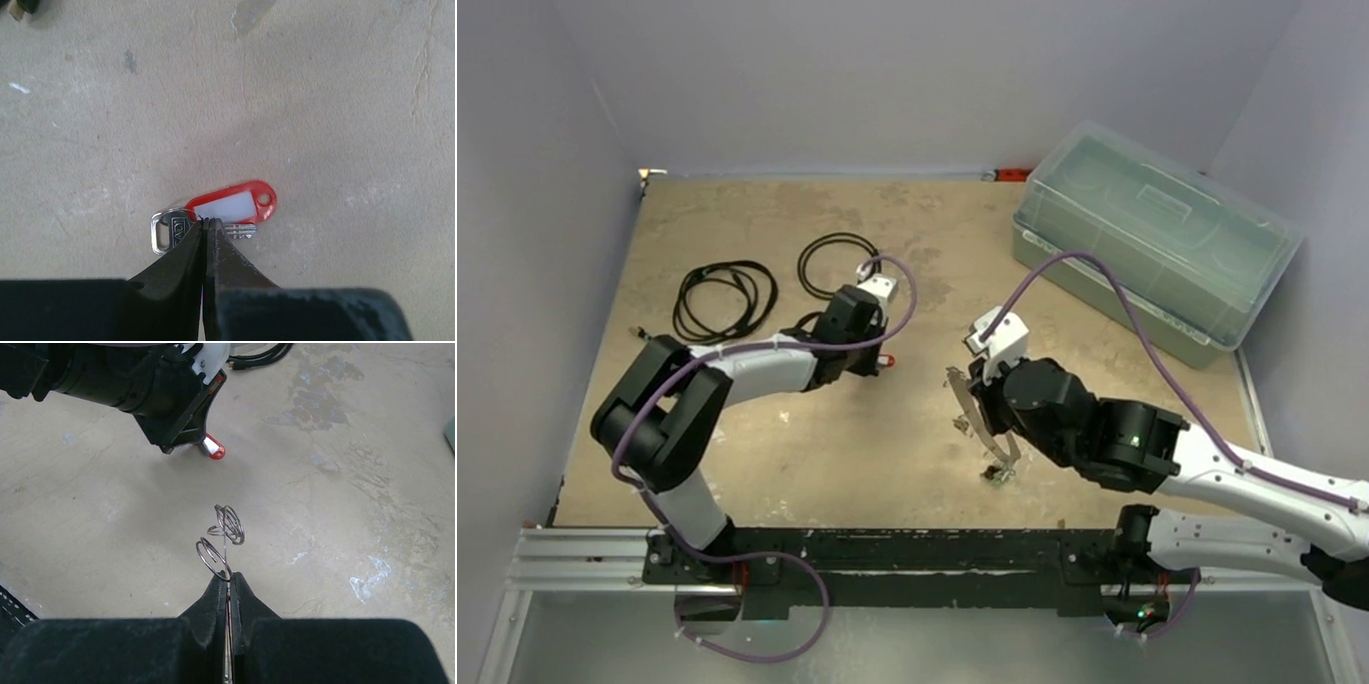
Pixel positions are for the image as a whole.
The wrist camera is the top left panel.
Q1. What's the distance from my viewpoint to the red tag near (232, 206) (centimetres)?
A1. 15.4 cm

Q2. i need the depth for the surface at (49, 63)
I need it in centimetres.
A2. 14.2 cm

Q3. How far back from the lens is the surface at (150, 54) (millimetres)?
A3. 145 mm

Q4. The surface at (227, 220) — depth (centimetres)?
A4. 15.4 cm

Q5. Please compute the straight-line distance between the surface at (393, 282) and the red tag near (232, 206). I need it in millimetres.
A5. 102 mm

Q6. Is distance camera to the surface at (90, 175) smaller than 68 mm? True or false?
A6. false

